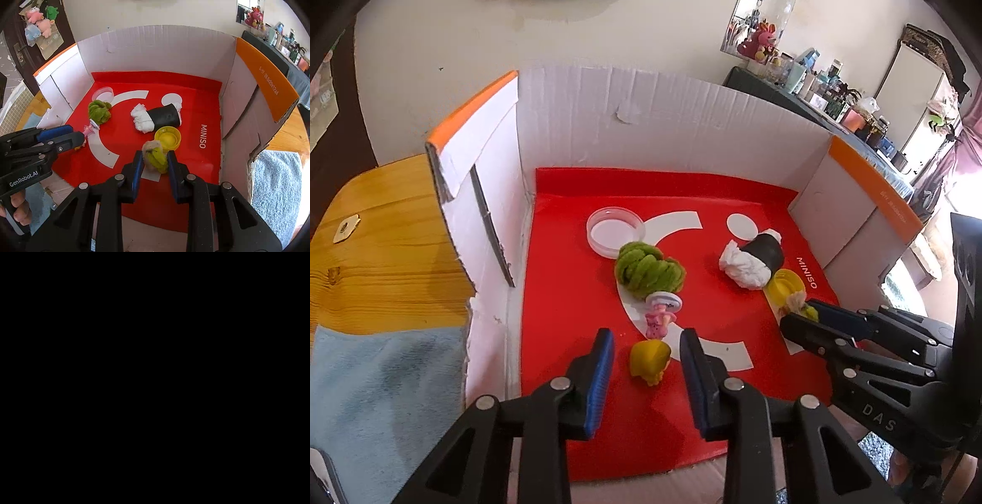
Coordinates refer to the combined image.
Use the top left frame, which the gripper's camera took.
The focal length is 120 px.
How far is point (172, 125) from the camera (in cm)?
14.6
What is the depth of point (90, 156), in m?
0.140
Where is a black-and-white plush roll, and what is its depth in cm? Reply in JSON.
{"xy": [156, 118], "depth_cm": 14.5}
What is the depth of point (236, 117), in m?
0.110
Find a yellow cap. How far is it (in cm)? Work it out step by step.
Location: (168, 140)
Opposite edges: (160, 128), (177, 148)
Size in the image = sqrt((177 - 160)^2 + (148 - 128)^2) = 26 px
Real size ≈ 3.2 cm
Depth = focal length * real size / size in the image = 120 * 3.2 / 26 = 14.8 cm
